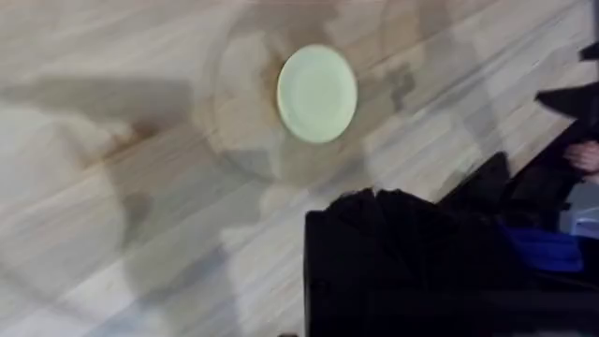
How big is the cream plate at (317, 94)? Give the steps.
True span ≈ 12.0 cm
Opposite edges: (317, 44), (317, 143)
Span in the image = 143 − 44 = 99 px
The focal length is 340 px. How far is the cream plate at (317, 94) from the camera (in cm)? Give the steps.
Depth = focal length × true span ÷ span in the image = 340 × 12.0 ÷ 99 = 41.2 cm
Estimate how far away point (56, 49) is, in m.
0.298
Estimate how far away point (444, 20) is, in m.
0.519
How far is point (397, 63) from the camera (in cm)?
48.5
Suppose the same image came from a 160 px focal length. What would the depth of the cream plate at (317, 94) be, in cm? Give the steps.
Depth = focal length × true span ÷ span in the image = 160 × 12.0 ÷ 99 = 19.4 cm
